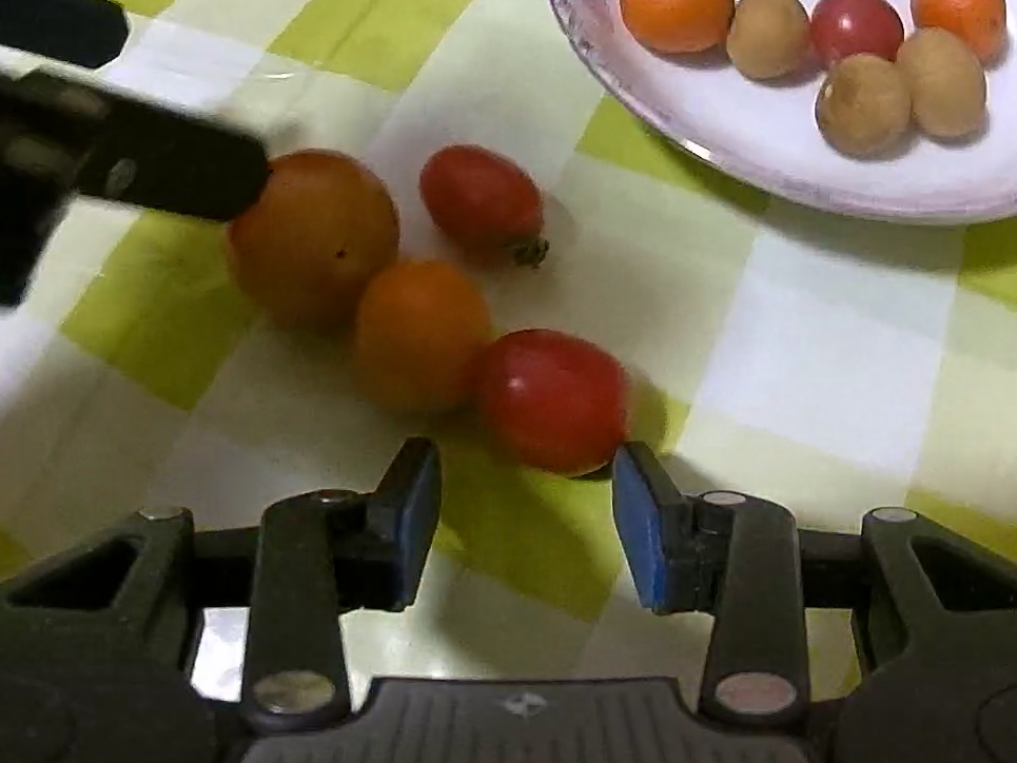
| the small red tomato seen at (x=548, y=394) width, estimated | 3 centimeters |
